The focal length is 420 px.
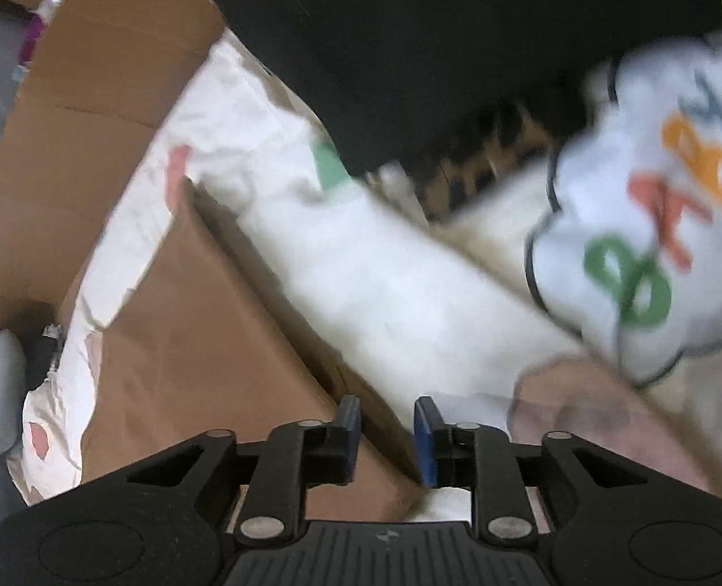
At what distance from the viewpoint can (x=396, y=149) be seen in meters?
0.180

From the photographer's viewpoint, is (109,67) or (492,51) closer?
(492,51)

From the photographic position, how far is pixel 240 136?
30.9 centimetres

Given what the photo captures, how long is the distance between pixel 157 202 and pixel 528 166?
1.232 ft

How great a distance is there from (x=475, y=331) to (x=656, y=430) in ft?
0.285

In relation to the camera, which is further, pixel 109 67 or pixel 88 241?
pixel 88 241

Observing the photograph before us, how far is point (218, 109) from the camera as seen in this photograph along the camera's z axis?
33.8 centimetres

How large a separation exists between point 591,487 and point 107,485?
0.085 meters

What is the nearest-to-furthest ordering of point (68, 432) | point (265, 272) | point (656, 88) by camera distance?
1. point (656, 88)
2. point (265, 272)
3. point (68, 432)

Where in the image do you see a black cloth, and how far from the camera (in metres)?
(450, 25), 0.146 metres

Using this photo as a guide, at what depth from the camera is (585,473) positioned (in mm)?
63

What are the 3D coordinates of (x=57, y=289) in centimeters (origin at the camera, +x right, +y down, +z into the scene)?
(-59.5, -1.0, 65.9)

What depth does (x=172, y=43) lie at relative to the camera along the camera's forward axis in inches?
13.48

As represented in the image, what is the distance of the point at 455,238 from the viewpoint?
185 mm

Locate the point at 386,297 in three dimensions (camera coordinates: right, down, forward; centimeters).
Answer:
(1.2, 0.2, 19.9)

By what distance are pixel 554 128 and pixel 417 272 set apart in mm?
89

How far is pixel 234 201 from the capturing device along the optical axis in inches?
11.81

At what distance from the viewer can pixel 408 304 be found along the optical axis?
0.192m
